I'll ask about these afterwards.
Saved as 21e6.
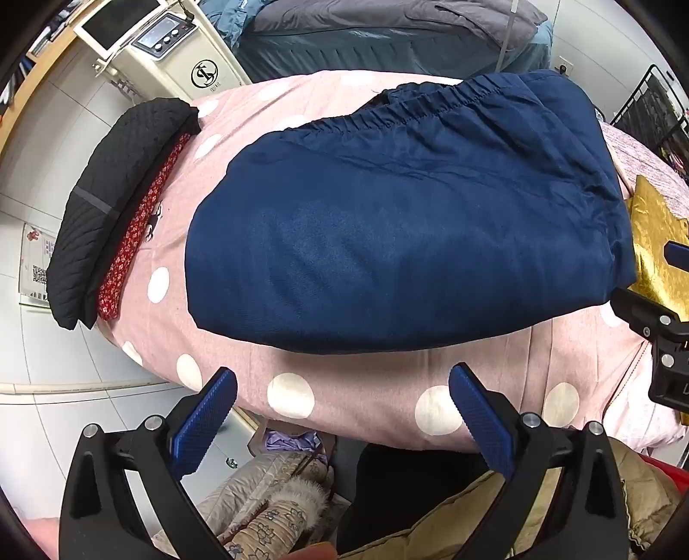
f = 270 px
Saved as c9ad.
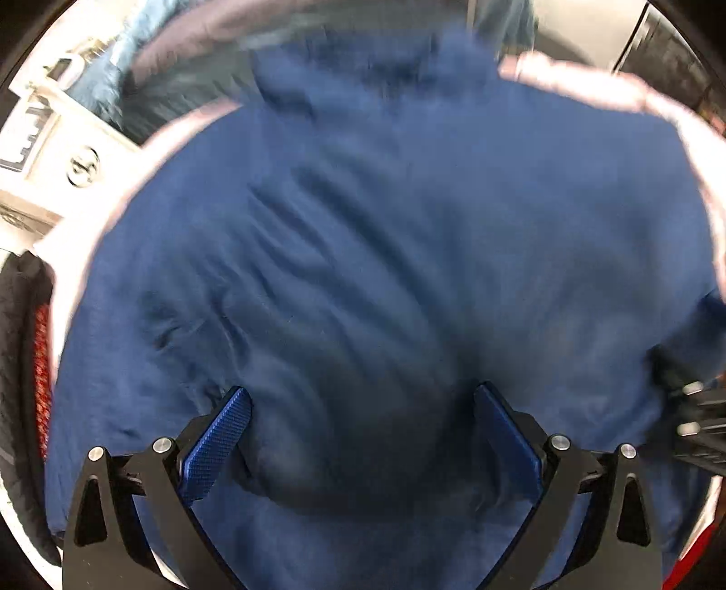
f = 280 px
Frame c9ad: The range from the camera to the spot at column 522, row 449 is 2.5 in.
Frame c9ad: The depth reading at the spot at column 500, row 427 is 3.1 in.
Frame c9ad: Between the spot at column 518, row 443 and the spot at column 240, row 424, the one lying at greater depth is the spot at column 240, row 424.
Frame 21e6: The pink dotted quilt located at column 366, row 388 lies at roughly 13.1 in from the camera.
